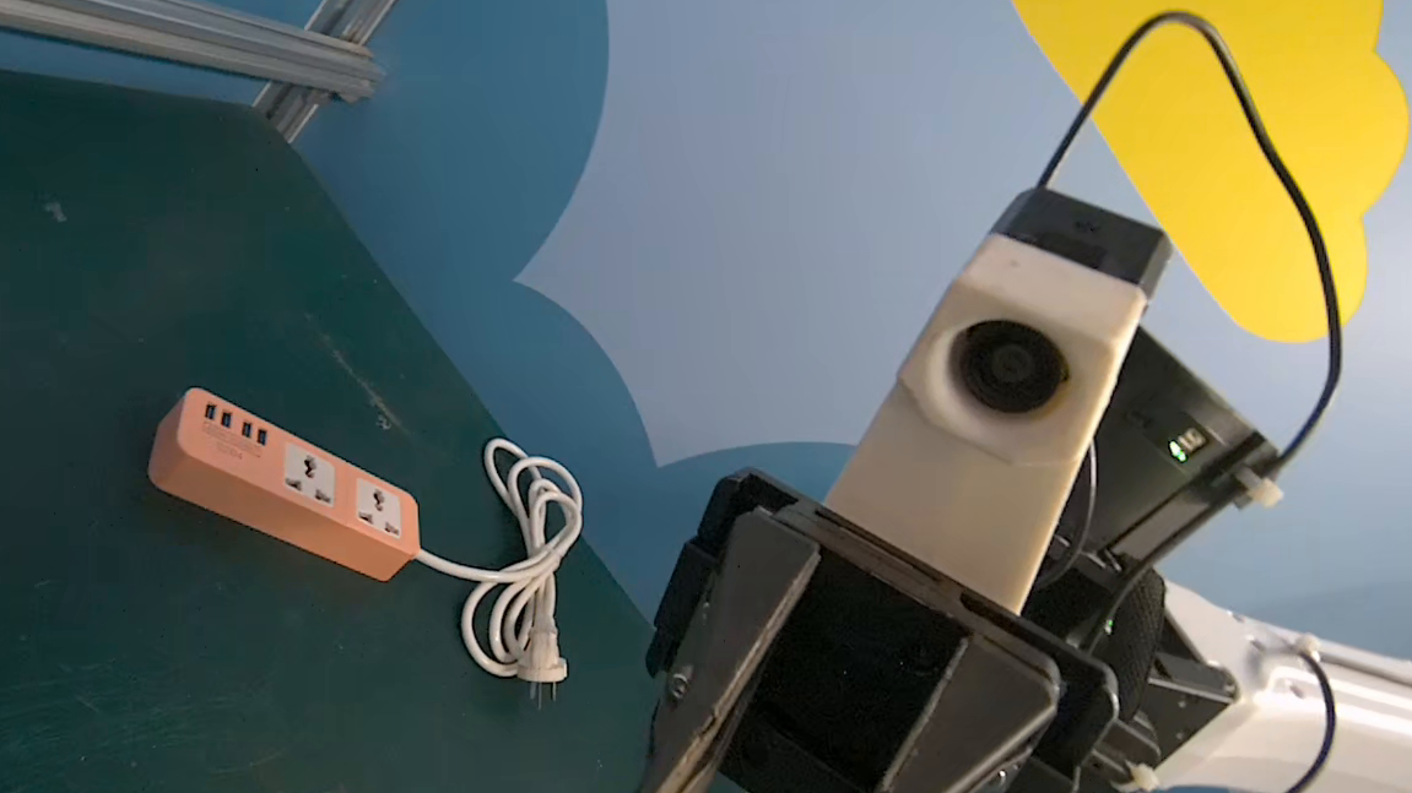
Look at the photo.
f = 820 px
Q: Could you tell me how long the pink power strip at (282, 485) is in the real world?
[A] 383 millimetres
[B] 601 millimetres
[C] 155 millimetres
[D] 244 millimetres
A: [C]
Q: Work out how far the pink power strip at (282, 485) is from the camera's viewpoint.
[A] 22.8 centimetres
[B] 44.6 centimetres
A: [B]
